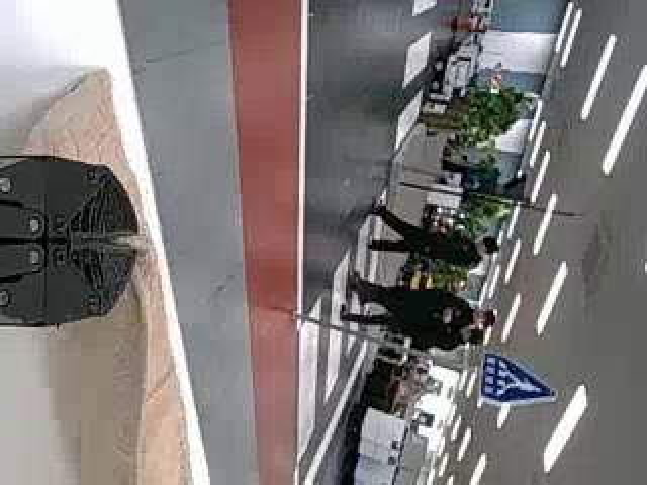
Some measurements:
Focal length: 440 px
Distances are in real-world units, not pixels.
Report the point-to-point distance between the spot at (271,306) and the spot at (641,148). No need to be exact. -> Approx. 424 cm.
how far away is the spot at (375,245) from the camera in this shot
No need to be exact. -> Approx. 668 cm.
Checking: how far is the spot at (326,23) from my camera right now? No need to be exact. -> Approx. 311 cm.
